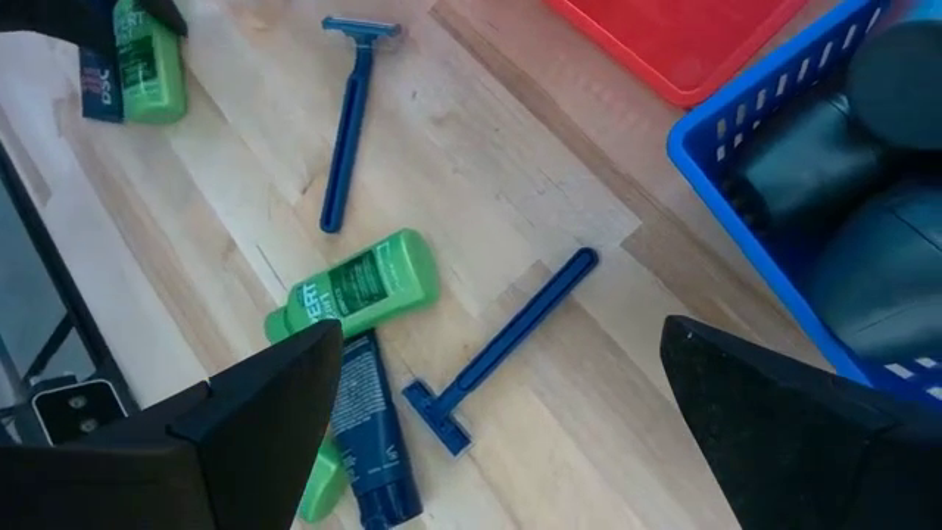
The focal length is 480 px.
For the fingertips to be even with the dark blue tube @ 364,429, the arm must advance 0.09 meters.
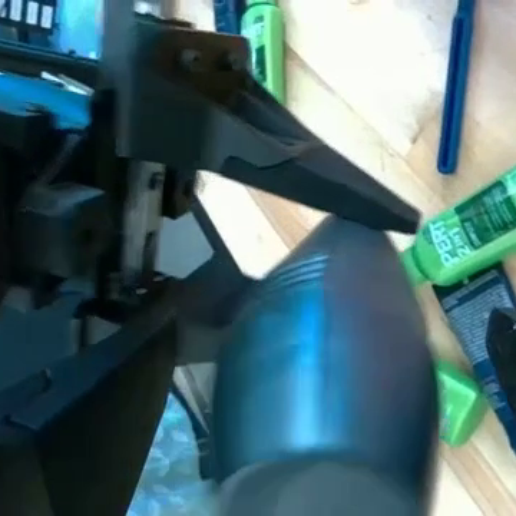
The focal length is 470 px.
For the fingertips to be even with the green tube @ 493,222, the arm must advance 0.12 meters.
